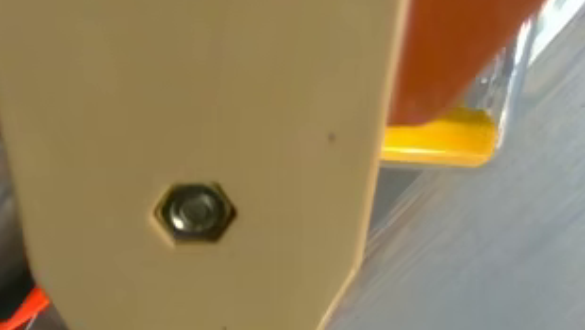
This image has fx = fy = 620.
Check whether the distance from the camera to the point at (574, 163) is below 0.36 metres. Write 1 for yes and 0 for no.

1

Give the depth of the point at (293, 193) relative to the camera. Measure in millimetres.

I'd say 58 millimetres.

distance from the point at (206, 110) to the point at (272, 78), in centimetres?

0.6 centimetres

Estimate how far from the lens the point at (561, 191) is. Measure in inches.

7.7 inches or so.

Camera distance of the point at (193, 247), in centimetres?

I'd estimate 6.0 centimetres.

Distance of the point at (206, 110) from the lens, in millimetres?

About 52 millimetres.

